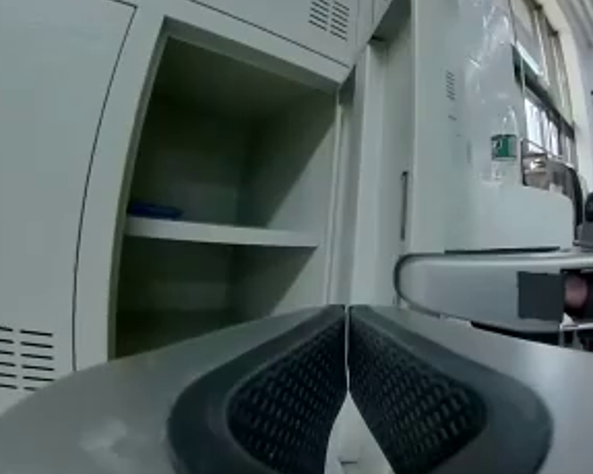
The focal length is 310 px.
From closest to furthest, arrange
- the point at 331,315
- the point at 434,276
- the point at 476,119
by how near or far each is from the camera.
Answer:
the point at 331,315, the point at 434,276, the point at 476,119

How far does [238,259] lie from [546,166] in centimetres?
216.3

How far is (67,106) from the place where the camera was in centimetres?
23.4

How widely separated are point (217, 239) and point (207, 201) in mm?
390

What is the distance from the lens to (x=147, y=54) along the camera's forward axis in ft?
0.856

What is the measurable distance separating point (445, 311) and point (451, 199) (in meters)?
0.447

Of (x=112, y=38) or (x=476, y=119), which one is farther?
(x=476, y=119)

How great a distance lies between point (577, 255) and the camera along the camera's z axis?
0.107 metres

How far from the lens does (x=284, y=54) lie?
0.336 meters

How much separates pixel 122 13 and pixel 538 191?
84.1 cm

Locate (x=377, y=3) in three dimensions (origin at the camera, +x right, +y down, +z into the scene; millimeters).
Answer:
(128, -380, 405)

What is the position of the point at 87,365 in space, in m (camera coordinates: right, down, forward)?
(-0.192, 0.126, 0.271)

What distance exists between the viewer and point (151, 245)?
0.633m

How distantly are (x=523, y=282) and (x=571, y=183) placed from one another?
7.665 ft

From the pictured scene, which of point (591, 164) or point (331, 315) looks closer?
point (331, 315)

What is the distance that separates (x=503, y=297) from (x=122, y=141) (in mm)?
310

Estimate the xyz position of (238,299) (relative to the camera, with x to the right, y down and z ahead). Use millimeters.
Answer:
(-123, 133, 684)

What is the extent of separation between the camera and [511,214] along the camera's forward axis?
55.4cm

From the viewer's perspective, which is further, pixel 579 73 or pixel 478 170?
pixel 579 73

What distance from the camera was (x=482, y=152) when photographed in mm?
607

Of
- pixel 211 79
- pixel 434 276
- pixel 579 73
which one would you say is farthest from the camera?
pixel 579 73

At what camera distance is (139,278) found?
0.628 m

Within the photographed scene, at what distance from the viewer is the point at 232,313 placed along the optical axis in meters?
0.703
